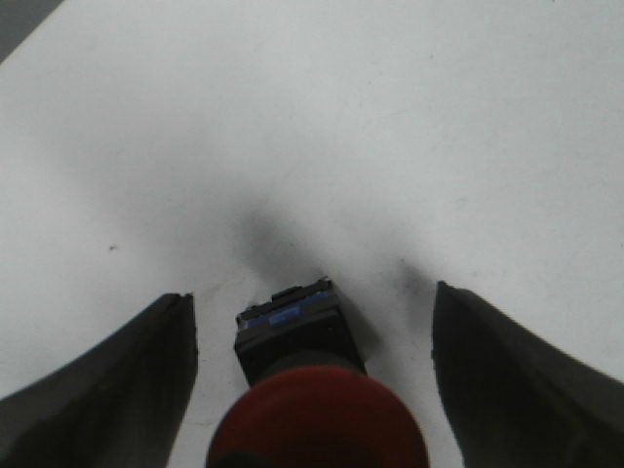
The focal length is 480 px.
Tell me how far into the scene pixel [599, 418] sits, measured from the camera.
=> 6.5 cm
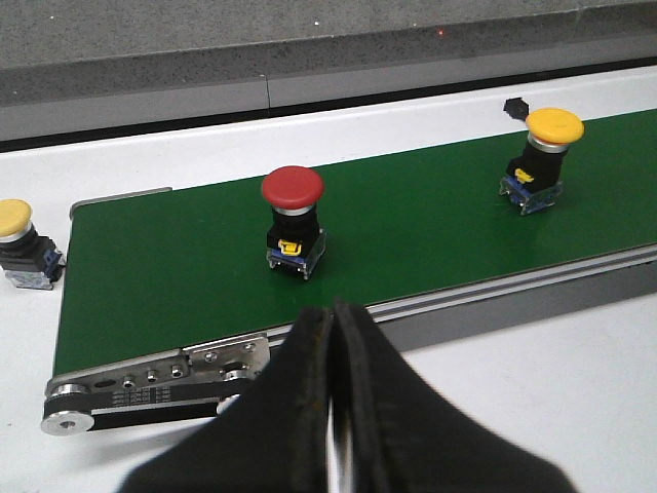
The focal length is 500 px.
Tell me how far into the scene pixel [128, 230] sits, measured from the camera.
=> 38.5 cm
